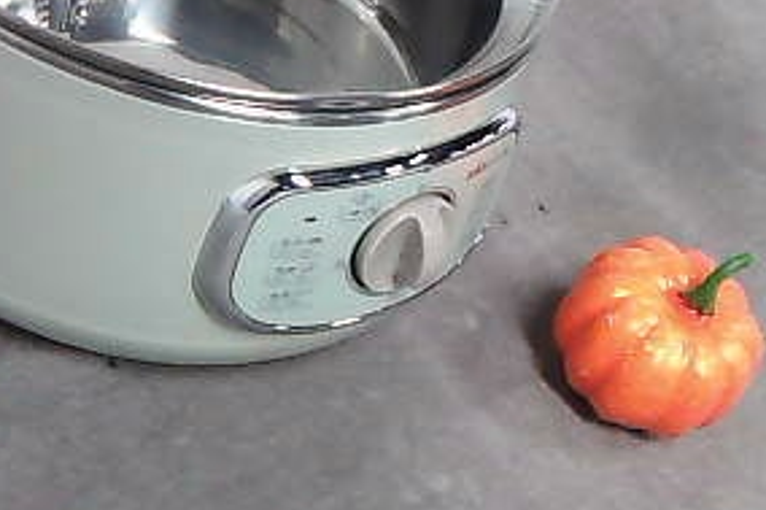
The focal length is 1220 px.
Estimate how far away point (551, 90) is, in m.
0.63
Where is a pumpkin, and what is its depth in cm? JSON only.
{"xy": [662, 344], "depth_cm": 47.3}
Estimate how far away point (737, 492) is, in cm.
50.0
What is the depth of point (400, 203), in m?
0.39
